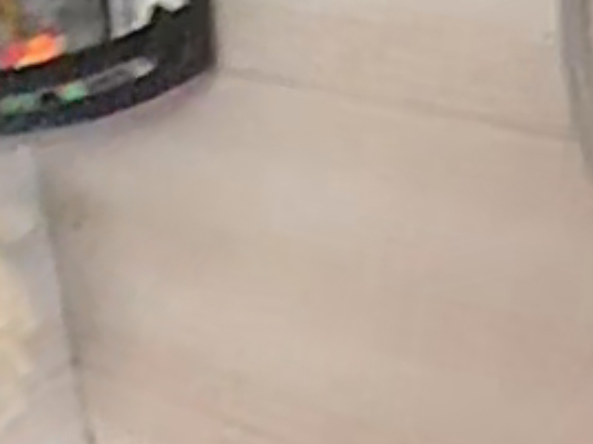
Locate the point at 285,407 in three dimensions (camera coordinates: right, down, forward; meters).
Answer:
(-0.009, 0.146, 1.010)

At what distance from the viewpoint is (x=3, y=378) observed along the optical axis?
86.5cm

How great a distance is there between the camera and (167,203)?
957 millimetres

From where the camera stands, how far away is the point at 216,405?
1.06 m

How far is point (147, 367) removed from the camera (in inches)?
42.56

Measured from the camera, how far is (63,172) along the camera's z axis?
0.99 meters

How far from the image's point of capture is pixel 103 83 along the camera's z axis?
2.623 feet

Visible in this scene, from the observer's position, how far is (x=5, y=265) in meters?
0.88

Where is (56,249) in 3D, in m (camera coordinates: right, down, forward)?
(-0.197, 0.023, 1.042)

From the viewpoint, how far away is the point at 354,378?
0.94m

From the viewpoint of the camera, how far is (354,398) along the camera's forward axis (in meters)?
0.95

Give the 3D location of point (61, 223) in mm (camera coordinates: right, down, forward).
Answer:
(-191, 1, 1028)
